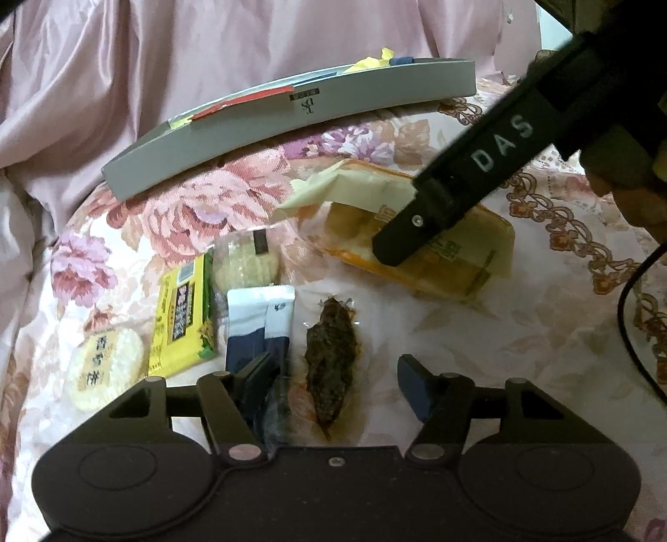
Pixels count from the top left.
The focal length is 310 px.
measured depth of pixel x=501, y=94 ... 26 centimetres
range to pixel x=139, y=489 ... 4 centimetres
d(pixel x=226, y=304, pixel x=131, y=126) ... 38 centimetres
